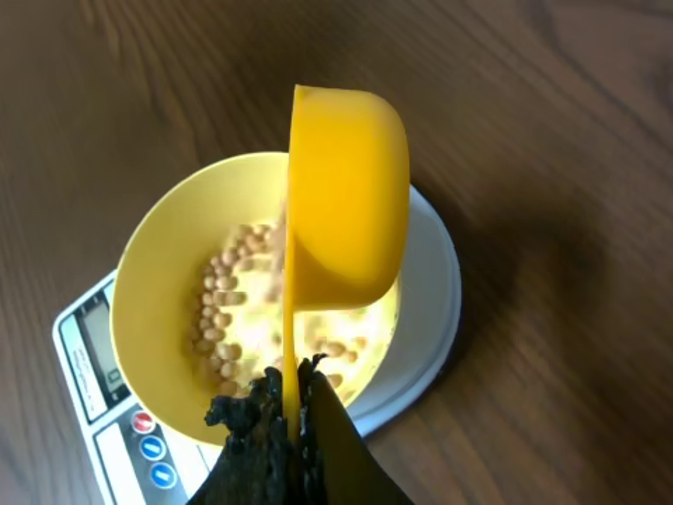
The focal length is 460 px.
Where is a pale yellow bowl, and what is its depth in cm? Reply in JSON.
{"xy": [230, 195], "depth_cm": 21.4}
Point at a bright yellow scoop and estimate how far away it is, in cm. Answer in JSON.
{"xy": [348, 166], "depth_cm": 10.3}
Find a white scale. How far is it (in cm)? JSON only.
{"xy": [152, 465], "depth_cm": 22.5}
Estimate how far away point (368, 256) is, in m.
0.108
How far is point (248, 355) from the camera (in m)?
0.208
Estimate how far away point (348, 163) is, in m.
0.103
